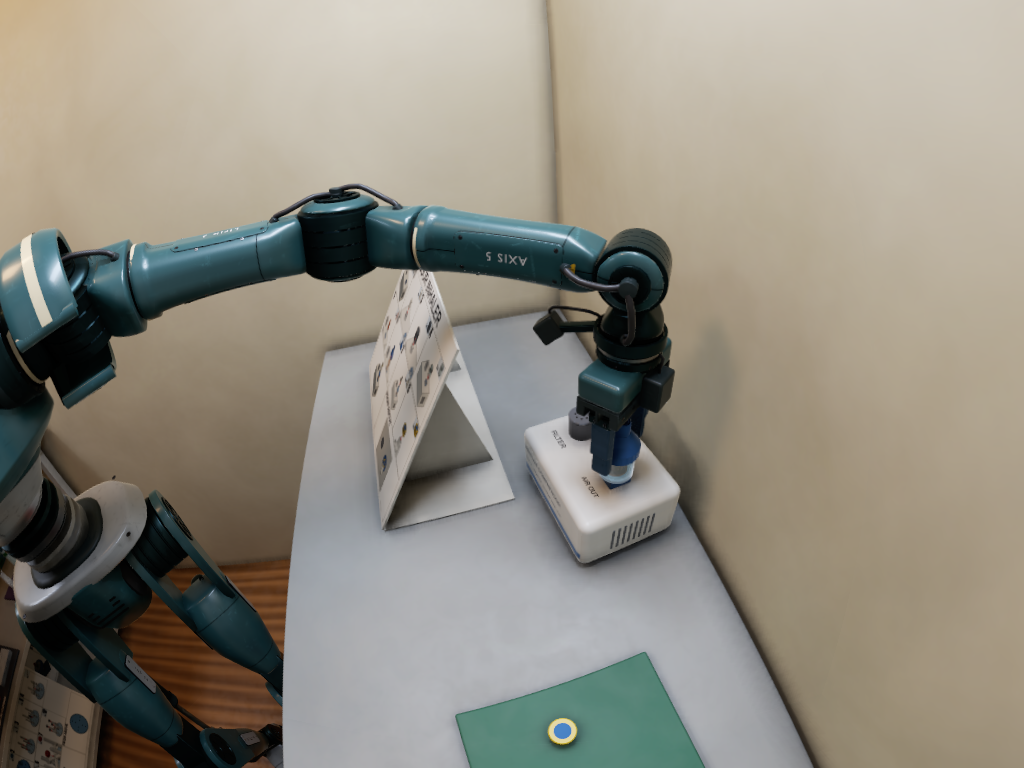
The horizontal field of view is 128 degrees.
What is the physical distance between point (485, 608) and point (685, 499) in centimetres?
30.5

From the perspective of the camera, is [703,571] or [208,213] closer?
[703,571]

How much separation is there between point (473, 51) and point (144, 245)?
2.195ft

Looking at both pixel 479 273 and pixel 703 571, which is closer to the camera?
pixel 479 273

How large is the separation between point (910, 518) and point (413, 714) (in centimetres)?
49.7

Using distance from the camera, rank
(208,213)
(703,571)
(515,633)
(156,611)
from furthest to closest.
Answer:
(156,611) > (208,213) > (703,571) > (515,633)

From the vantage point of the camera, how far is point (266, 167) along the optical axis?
735 mm

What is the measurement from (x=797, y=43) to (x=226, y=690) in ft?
5.99

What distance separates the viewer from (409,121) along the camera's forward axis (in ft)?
2.48

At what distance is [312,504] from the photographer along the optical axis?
64.5 centimetres

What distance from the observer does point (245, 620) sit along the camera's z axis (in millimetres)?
591

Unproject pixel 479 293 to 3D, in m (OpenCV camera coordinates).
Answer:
(-0.072, -0.202, 1.008)

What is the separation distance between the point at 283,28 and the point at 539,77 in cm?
50.0

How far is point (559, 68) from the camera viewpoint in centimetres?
69.7

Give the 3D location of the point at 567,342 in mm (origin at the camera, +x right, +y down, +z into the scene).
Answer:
(115, -86, 945)

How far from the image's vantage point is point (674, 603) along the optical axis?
484 mm

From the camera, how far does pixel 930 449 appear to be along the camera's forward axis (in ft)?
0.67

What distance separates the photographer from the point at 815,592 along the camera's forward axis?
0.33 m

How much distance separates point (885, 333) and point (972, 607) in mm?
195

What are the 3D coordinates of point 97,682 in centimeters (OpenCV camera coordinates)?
(-66.2, 47.7, 40.2)

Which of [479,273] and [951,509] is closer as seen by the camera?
[951,509]

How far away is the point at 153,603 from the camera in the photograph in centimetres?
123.5

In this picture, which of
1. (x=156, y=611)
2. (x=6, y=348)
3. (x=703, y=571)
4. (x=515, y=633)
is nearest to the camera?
(x=6, y=348)
